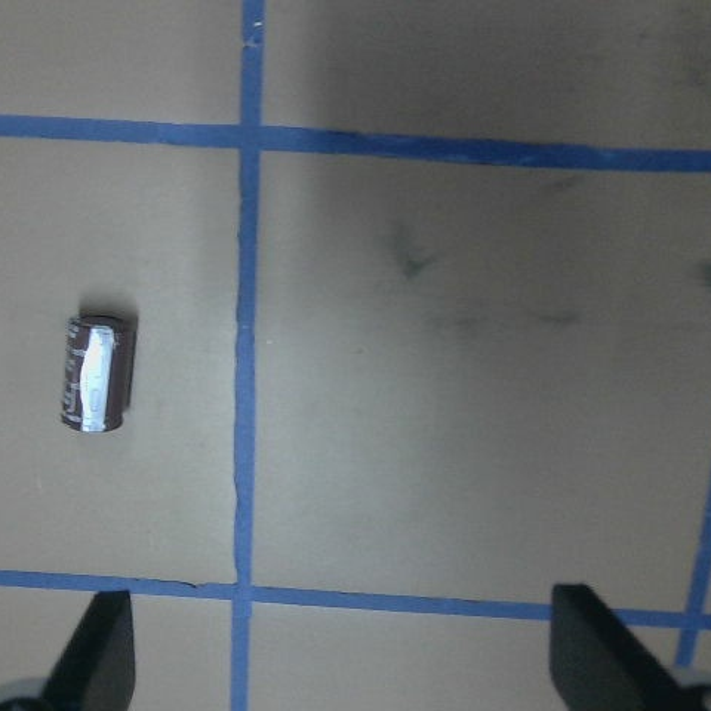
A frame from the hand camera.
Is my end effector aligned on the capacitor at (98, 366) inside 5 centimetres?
No.

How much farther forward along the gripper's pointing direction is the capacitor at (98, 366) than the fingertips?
Roughly 6.3 inches.

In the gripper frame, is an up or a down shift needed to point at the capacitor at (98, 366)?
Up.

